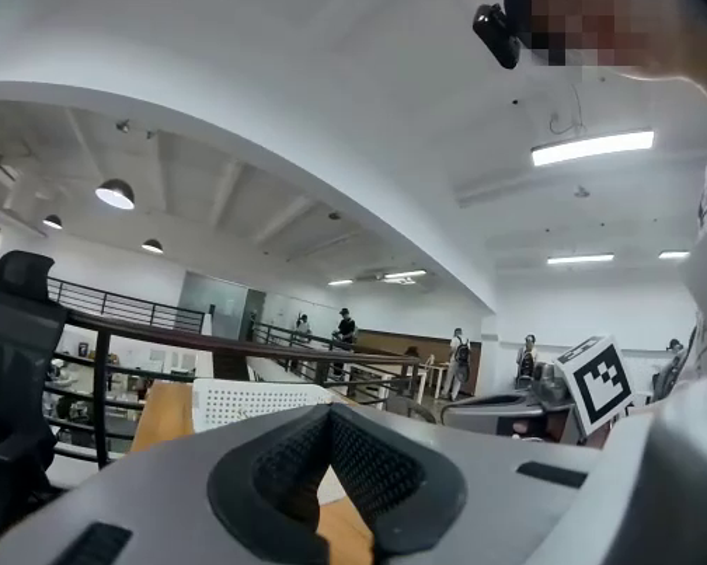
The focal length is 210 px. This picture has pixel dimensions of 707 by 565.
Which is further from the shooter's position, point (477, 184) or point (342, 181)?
point (477, 184)

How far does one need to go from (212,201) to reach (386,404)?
5329 mm

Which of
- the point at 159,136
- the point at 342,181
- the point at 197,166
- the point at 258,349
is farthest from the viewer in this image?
the point at 197,166

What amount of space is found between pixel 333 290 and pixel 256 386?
614.5 centimetres

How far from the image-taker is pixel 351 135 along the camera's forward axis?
69.04 inches

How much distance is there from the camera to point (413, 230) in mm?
2167

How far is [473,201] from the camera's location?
3.040 m

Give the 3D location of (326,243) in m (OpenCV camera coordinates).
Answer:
(-0.699, -1.032, 5.466)

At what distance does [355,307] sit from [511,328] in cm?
424.4

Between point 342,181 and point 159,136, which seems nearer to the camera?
point 342,181

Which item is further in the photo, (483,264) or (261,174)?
(483,264)

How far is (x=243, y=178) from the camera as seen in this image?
11.671 ft

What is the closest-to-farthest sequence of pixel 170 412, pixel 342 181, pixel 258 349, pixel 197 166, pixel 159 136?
1. pixel 170 412
2. pixel 258 349
3. pixel 342 181
4. pixel 159 136
5. pixel 197 166

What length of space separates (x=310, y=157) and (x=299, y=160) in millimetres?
113

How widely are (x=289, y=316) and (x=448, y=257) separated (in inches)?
201.81

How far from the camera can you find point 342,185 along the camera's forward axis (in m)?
1.542

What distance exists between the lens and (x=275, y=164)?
1.268m

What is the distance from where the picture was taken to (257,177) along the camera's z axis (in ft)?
11.593

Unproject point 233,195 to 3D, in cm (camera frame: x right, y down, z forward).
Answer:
(-254.0, -195.3, 404.4)

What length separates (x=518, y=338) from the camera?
13.910 ft

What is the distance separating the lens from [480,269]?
3.911m

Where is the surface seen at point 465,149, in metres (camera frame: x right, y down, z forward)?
(1.449, -1.717, 2.408)

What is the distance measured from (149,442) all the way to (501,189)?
4.040 m
